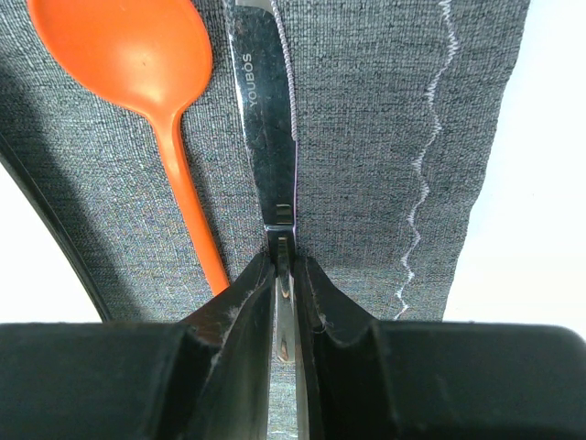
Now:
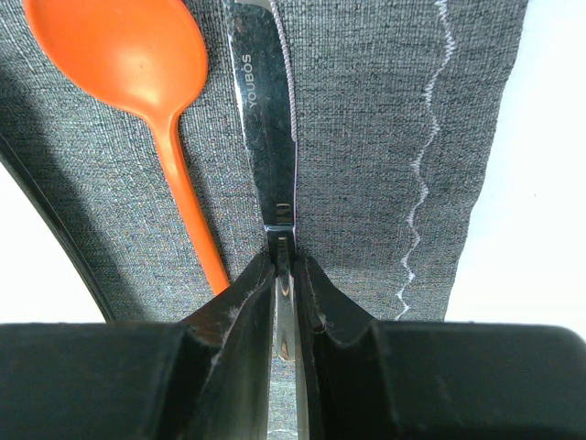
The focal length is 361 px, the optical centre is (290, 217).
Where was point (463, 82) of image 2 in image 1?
[465, 81]
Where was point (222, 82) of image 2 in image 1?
[225, 80]
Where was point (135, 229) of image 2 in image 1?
[133, 229]
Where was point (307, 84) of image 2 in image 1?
[310, 83]
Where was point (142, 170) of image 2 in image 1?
[143, 168]
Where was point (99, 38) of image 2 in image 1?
[102, 35]
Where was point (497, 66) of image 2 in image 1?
[499, 66]
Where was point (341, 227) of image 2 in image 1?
[342, 226]
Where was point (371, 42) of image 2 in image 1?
[375, 42]
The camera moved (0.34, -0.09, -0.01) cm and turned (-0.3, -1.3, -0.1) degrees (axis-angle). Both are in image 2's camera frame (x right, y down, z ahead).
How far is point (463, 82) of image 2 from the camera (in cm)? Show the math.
In image 1: (465, 81)
Lens distortion: small
Without the rotation = (465, 81) rotated by (0.3, 1.3, 0.1) degrees = (476, 78)
Parallax in x = 476 - 463 = 13 px
Pixels from centre = 476 - 290 = 186 px
Depth = (focal length · move right - pixels from centre · move ahead) / parallax = (361 · 0.34 - 186 · (-0.01)) / 13 = (122.74 - (-1.86)) / 13 = 124.6 / 13 = 9.6 cm
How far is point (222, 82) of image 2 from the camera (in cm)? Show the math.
In image 1: (225, 80)
Lens distortion: small
Without the rotation = (225, 80) rotated by (0.3, 1.3, 0.1) degrees = (234, 78)
Parallax in x = 234 - 222 = 12 px
Pixels from centre = 234 - 290 = -56 px
Depth = (focal length · move right - pixels from centre · move ahead) / parallax = (361 · 0.34 - (-56) · (-0.01)) / 12 = (122.74 - 0.56) / 12 = 122.18 / 12 = 10.2 cm
